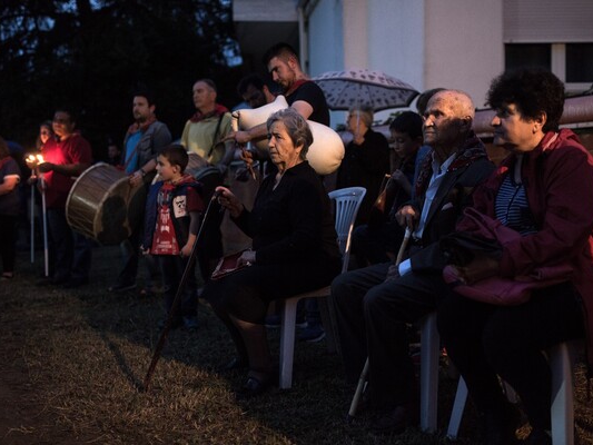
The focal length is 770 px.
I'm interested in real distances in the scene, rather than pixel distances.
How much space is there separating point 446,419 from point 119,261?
27.6ft

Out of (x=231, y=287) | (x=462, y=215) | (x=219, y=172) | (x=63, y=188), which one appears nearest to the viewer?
(x=462, y=215)

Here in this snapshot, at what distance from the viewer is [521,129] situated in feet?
10.3

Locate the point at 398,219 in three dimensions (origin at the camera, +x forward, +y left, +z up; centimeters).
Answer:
(394, -52, 1)

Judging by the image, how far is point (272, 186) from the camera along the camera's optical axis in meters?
4.67

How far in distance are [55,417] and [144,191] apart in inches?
141

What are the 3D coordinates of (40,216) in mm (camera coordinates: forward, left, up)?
(12474, 4094, 98)

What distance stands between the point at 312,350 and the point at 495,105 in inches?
102

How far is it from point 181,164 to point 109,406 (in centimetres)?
244

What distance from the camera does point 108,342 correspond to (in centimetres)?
565

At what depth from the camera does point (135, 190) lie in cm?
721

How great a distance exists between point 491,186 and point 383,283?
2.42ft

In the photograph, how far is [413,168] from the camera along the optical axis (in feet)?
16.3

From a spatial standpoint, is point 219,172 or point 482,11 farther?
point 482,11

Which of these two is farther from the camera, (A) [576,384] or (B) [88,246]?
(B) [88,246]

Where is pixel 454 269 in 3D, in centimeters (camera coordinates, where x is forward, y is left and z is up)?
(310, -64, -19)

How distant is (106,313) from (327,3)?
6805 millimetres

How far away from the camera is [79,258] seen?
8.91 metres

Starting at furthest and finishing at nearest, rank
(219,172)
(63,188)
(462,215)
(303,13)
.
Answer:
(303,13), (63,188), (219,172), (462,215)

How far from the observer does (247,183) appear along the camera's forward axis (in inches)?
242

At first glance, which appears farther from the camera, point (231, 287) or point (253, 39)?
point (253, 39)

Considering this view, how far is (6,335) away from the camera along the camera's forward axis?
237 inches

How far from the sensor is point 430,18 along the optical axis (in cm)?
902
